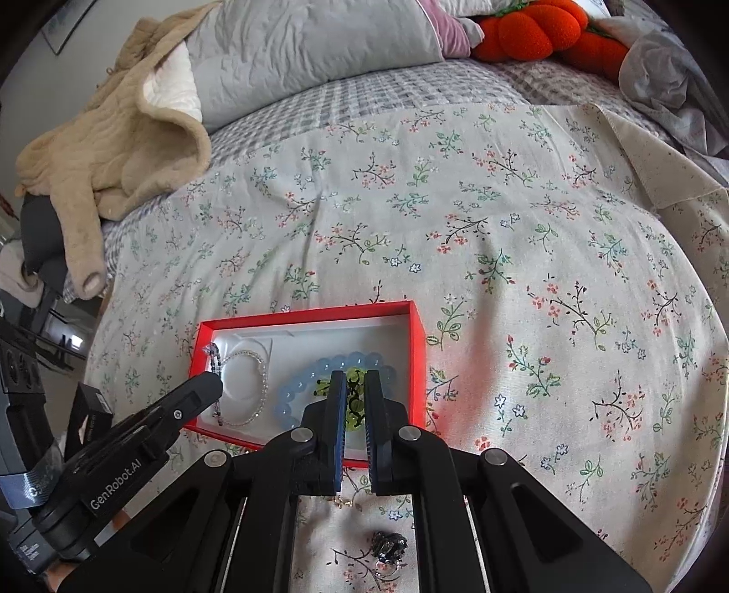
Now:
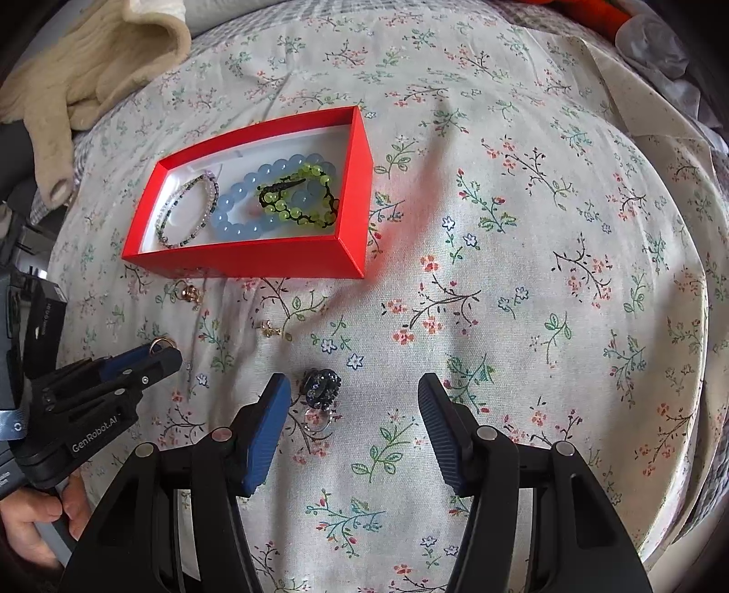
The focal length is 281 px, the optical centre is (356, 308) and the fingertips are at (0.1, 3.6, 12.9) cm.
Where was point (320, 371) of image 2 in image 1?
[388, 535]
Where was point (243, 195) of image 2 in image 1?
[304, 388]
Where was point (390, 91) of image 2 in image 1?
[430, 230]
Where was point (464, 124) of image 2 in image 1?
[509, 272]
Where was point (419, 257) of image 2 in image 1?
[474, 439]
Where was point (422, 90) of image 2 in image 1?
[462, 225]
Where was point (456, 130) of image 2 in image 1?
[502, 283]
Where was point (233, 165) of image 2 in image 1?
[284, 343]
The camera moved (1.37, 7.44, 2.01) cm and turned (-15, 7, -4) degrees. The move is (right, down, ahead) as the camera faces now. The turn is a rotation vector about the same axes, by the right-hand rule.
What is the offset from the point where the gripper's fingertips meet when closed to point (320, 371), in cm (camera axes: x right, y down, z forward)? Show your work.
Match in image 1: (388, 535)
Lens distortion: too large to triangulate
Depth by eye ≈ 15.2 cm
Right of the camera = (x - centre x) · depth / focal length = (320 - 356) · 15.2 / 281 = -1.9 cm
Down from the camera = (y - centre y) · depth / focal length = (371 - 308) · 15.2 / 281 = 3.4 cm
From the fingertips = (right, down, depth) - fingertips = (-1.9, 3.4, 15.2) - (0.1, 3.6, 12.9) = (-2.0, -0.2, 2.3) cm
Is that point where the fingertips would close? no
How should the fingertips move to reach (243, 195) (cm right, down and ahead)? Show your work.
Match in image 1: (304, 388)
Lens distortion: too large to triangulate
Depth by eye ≈ 15.7 cm
Right of the camera ≈ -7.1 cm
Down from the camera ≈ -7.2 cm
From the fingertips = (right, down, depth) - fingertips = (-7.1, -7.2, 15.7) - (0.1, 3.6, 12.9) = (-7.2, -10.8, 2.8) cm
Is that point where the fingertips would close? no
